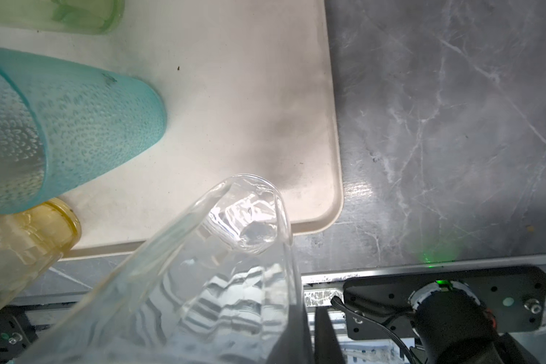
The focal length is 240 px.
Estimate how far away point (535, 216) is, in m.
0.231
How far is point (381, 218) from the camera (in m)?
0.242
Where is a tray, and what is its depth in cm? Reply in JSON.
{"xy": [220, 37], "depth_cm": 20.2}
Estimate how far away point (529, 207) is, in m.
0.229
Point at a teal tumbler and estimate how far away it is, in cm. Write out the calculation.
Position in the image: (43, 122)
Opposite edges: (33, 206), (56, 59)
Apparent span = √((56 − 33)² + (206 − 59)²) = 149 px
Real span ≈ 7.8 cm
Depth = focal length × real span ÷ apparent span = 240 × 7.8 ÷ 149 = 12.6 cm
